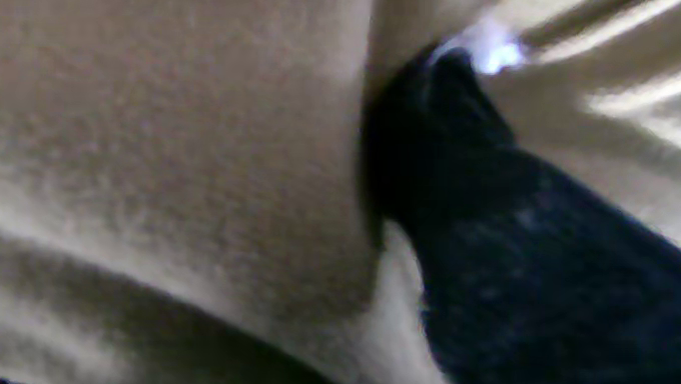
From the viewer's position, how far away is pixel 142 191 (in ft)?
0.243

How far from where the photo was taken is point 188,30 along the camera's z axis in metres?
0.074

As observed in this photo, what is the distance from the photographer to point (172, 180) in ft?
0.249

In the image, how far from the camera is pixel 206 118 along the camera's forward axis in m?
0.077

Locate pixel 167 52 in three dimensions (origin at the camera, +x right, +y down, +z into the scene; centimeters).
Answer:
(-2.4, -2.0, 7.3)

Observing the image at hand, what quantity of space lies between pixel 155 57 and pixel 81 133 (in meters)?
0.015

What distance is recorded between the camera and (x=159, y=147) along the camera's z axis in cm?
7.4

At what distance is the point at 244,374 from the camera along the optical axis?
9.4cm

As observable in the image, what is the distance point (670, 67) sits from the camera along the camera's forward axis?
0.138 meters

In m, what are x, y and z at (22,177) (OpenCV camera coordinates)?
(-0.042, -0.002, 0.066)

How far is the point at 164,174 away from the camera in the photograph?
7.5 centimetres

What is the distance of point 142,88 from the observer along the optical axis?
0.237ft

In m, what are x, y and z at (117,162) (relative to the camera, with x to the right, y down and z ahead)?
(-0.031, -0.004, 0.072)
